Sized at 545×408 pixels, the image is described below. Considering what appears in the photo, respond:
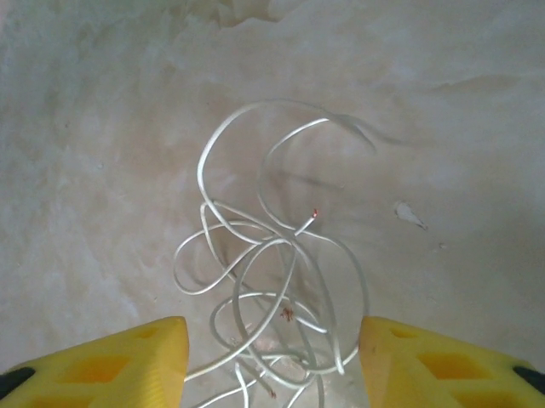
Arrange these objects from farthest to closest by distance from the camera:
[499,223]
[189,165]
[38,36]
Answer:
[38,36], [189,165], [499,223]

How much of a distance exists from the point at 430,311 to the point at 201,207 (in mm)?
104

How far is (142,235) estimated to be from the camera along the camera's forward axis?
6.95 inches

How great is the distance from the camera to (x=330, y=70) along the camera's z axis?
13.4 cm

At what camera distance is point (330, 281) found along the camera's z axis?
12.2cm

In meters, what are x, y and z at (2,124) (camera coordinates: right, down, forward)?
(-0.235, -0.072, 0.288)

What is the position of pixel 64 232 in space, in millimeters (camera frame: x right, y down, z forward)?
(-135, 16, 215)

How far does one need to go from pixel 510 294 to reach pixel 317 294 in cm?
6.0

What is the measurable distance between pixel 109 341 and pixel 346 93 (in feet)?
0.371

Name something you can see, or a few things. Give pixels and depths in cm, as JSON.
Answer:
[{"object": "tabletop", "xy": [260, 285], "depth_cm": 13.7}]

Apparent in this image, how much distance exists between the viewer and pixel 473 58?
0.109 metres

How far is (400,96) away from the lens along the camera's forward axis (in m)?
0.119

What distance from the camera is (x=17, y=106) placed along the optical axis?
0.911 ft

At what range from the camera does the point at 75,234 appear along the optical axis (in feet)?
0.683

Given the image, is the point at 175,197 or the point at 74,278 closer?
the point at 175,197

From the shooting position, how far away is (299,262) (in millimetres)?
130

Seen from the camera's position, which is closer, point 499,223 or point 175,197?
point 499,223

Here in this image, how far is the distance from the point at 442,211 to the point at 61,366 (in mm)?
109
